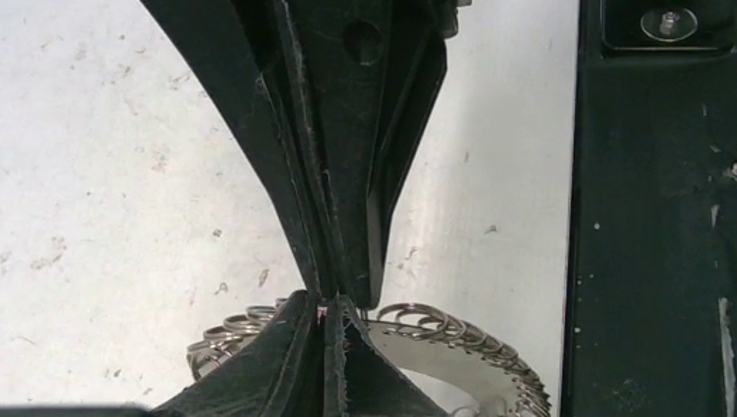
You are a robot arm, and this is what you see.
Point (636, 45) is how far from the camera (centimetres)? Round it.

36 centimetres

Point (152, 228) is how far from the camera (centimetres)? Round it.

37 centimetres

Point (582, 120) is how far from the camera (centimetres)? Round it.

35 centimetres

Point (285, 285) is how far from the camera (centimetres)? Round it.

33 centimetres

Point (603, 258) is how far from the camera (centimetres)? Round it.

30 centimetres

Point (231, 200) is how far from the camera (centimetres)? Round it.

37 centimetres

